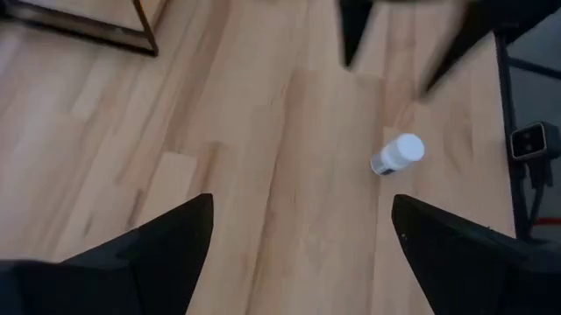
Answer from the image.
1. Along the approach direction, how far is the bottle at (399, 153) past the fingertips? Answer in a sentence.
The approach depth from the fingertips to the bottle at (399, 153) is about 20.5 centimeters.
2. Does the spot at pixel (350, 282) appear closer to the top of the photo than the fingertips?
No.
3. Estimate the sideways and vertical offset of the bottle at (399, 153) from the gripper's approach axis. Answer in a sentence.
In the gripper's own frame, pointing the fingers straight at the bottle at (399, 153) calls for a shift of 12.0 centimeters right and 4.6 centimeters down.
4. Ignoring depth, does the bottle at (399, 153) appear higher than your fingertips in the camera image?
Yes.
